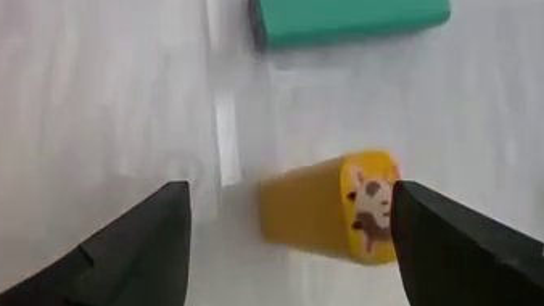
- Suppose one were moved onto the camera's line of sight to the other, both keeping their distances. Which of the teal block at pixel (350, 2) or the yellow block at pixel (332, 205) would do the blocking?
[1] the teal block
[2] the yellow block
- [2]
- If two balls were rolled at equal speed straight from the camera, one to the yellow block at pixel (332, 205) and one to the teal block at pixel (350, 2), which object would be hit first, the teal block at pixel (350, 2) or the yellow block at pixel (332, 205)?
[1] the yellow block
[2] the teal block
- [1]
